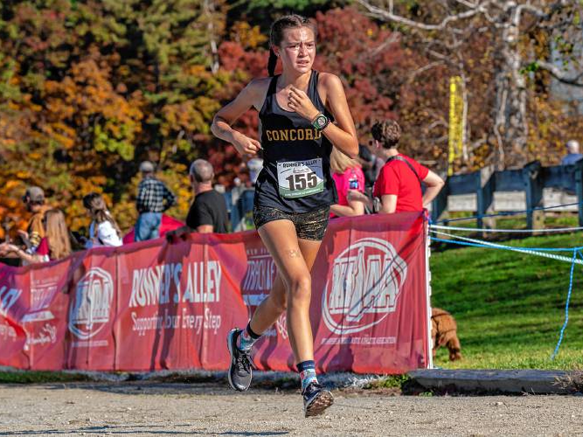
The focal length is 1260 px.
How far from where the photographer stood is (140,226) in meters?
14.0

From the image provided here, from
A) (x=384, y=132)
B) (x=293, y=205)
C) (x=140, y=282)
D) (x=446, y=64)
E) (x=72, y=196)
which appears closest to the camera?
(x=293, y=205)

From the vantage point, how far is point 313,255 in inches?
289

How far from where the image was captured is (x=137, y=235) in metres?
14.0

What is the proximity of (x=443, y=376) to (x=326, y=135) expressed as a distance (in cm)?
260

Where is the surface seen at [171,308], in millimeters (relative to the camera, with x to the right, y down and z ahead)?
(-1167, 873, 12299)

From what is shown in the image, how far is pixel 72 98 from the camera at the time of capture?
4889cm

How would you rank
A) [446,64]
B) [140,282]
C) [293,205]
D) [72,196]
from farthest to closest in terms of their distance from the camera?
[72,196]
[446,64]
[140,282]
[293,205]

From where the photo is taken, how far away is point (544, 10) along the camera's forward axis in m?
27.0

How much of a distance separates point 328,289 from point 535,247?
30.3ft

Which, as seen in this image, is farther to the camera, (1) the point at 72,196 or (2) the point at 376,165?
(1) the point at 72,196

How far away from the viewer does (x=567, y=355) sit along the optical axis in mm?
10894

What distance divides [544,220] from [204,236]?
10.7 m

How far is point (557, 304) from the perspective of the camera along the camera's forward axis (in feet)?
49.5

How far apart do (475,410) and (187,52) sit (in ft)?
149

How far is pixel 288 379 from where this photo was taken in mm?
10602

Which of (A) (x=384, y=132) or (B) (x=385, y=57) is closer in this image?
(A) (x=384, y=132)

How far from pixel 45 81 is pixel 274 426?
43.5 m

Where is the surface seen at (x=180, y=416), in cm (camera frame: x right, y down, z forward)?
(-72, 128, 814)

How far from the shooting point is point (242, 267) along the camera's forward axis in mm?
11313

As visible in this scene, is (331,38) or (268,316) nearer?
(268,316)

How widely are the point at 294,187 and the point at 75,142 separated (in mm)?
44669

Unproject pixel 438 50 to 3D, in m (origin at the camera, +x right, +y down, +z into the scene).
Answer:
(5.16, -5.91, 44.33)
